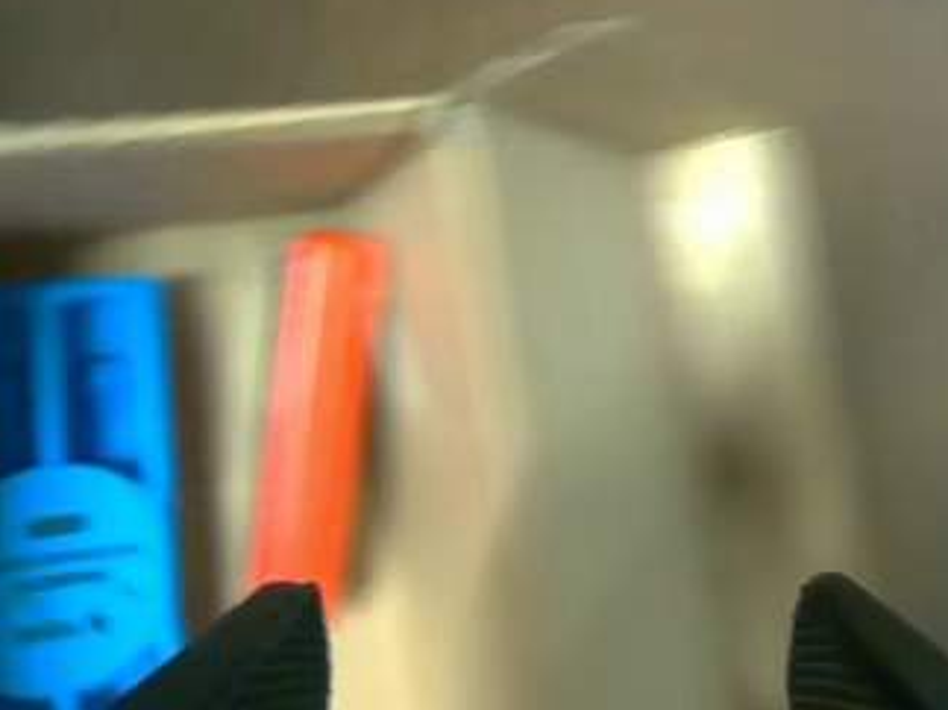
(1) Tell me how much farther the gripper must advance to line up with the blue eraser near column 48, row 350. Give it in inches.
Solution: 5.4
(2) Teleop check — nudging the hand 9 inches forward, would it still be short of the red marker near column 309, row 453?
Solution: Nope
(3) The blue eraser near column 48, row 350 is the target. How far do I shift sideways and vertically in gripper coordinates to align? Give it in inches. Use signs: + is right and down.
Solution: (-5.0, 1.5)
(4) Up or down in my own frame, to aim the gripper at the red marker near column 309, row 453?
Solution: down
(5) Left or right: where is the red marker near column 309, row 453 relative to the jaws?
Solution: left
